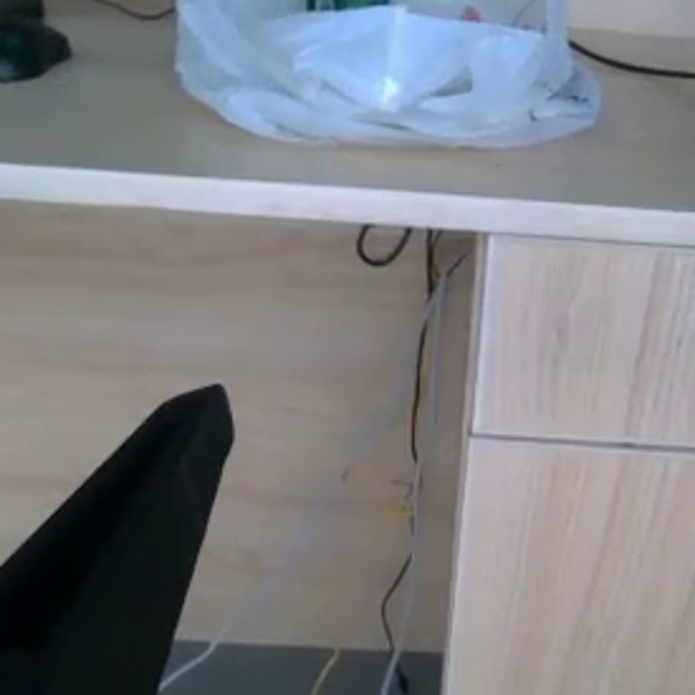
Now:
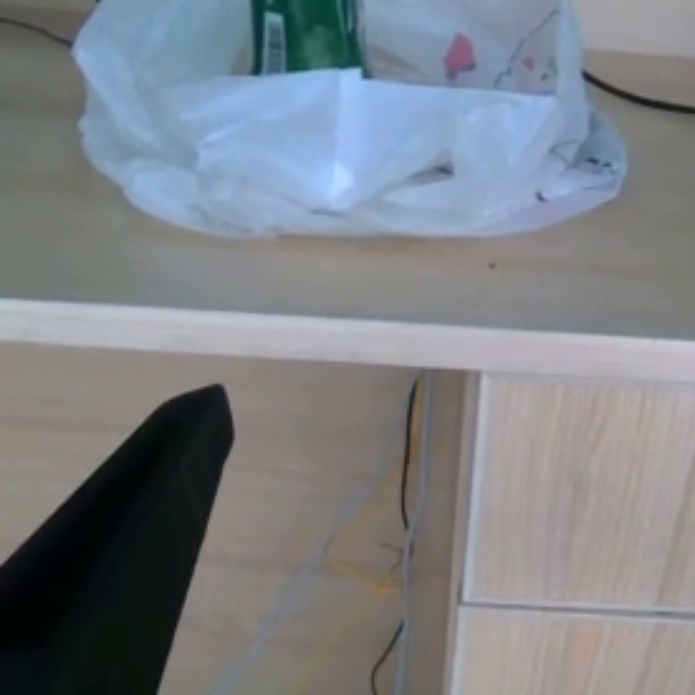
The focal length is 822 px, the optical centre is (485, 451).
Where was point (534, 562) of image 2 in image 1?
[528, 398]
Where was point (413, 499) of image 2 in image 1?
[420, 434]
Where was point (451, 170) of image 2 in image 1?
[469, 85]
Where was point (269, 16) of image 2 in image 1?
out of view
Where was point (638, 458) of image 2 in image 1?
[606, 306]
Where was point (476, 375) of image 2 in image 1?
[484, 239]
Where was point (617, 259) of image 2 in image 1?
[591, 164]
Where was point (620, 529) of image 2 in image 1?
[594, 369]
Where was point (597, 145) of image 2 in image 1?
[578, 86]
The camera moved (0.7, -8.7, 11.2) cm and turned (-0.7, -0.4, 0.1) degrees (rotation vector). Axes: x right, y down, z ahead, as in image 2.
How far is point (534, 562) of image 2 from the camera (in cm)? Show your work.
Match in image 1: (528, 398)
Lens distortion: small
Corrected for the turn = (528, 398) rotated by (0.7, 0.4, -0.1) degrees = (534, 388)
Disparity in y = 388 - 562 = -174 px
Pixels from centre = 388 - 451 = -63 px
Depth = (focal length * move down - pixels from centre * move ahead) / disparity = (822 * (-8.7) - (-63) * 11.2) / (-174) = (-7151.4 - (-705.6)) / (-174) = -6445.8 / (-174) = 37.0 cm
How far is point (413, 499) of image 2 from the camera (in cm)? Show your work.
Match in image 1: (420, 434)
Lens distortion: small
Corrected for the turn = (420, 434) rotated by (0.7, 0.4, -0.1) degrees = (426, 424)
Disparity in y = 424 - 499 = -75 px
Pixels from centre = 424 - 451 = -27 px
Depth = (focal length * move down - pixels from centre * move ahead) / disparity = (822 * (-8.7) - (-27) * 11.2) / (-75) = (-7151.4 - (-302.4)) / (-75) = -6849 / (-75) = 91.3 cm
